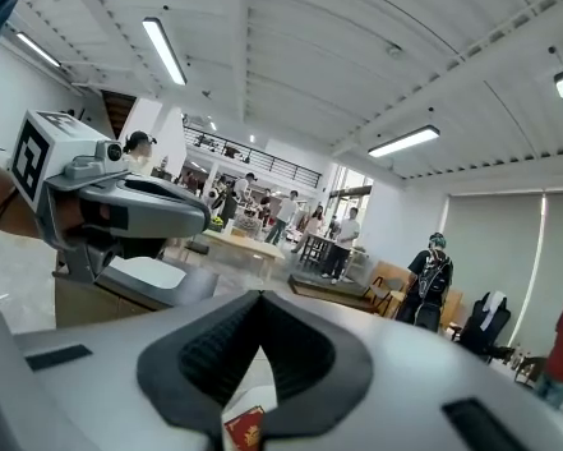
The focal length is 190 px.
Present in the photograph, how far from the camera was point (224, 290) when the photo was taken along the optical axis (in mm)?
2518

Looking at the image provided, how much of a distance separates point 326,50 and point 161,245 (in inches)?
82.37

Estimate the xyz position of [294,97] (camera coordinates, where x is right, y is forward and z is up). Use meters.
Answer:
(0.202, 2.317, 1.739)

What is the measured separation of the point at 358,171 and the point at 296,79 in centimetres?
229.6

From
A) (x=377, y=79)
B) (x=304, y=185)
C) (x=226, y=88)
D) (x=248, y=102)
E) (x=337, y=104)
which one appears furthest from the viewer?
(x=304, y=185)

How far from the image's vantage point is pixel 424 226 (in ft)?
10.528

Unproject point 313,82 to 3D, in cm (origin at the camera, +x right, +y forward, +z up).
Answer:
(40.5, 190.3, 165.5)

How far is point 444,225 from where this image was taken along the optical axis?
2916 millimetres

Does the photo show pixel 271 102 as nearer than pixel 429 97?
No

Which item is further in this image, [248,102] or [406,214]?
[406,214]

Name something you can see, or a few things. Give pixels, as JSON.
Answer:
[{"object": "book", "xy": [244, 436]}]

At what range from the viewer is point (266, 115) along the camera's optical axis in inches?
121.21

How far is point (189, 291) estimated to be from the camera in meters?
0.837

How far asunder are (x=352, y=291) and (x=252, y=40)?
4.225 m

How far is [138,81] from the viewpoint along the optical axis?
2.636 m

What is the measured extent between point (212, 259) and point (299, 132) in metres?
2.877

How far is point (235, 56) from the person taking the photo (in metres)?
1.528

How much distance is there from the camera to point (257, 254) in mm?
2389
